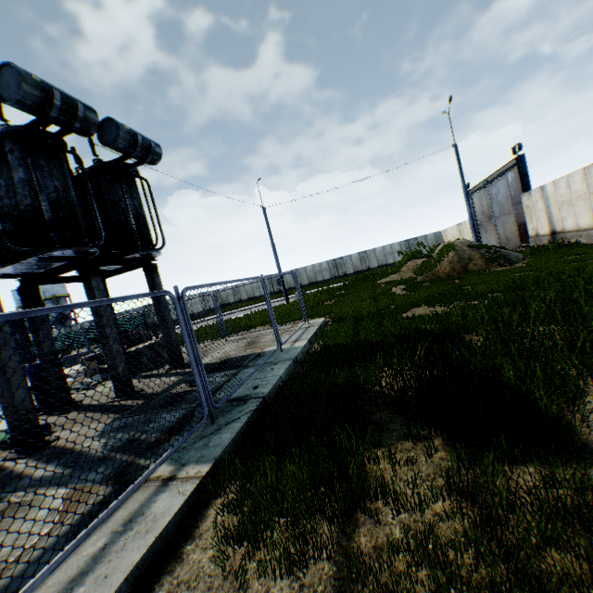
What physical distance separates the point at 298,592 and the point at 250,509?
2.51 feet

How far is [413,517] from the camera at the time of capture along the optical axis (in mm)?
2338

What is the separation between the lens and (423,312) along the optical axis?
30.4 feet

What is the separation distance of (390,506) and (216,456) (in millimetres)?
2130

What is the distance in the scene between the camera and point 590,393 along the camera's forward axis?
331 cm

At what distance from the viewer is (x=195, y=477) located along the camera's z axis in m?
3.31

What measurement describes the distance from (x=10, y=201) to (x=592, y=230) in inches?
869

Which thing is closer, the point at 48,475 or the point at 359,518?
the point at 359,518

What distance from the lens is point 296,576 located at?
82.9 inches

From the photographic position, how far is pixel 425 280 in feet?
48.6

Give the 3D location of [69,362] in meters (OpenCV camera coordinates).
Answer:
(-14.92, 4.36, 19.53)

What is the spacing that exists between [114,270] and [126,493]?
8.56 m

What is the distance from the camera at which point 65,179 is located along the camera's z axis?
23.5ft

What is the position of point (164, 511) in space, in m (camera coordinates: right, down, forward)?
(-1.28, 2.09, 2.88)

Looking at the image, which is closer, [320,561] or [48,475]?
[320,561]

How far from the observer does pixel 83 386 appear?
9.91m

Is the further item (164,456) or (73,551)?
(164,456)

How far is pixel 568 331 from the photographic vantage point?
184 inches

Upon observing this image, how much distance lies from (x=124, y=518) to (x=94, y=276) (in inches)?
244

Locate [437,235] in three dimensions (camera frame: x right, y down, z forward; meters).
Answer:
(20.13, -8.65, 42.25)

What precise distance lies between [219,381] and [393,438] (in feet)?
15.0

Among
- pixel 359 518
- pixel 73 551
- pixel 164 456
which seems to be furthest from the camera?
pixel 164 456

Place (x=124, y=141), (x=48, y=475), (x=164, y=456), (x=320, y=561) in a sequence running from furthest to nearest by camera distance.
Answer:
(x=124, y=141), (x=48, y=475), (x=164, y=456), (x=320, y=561)
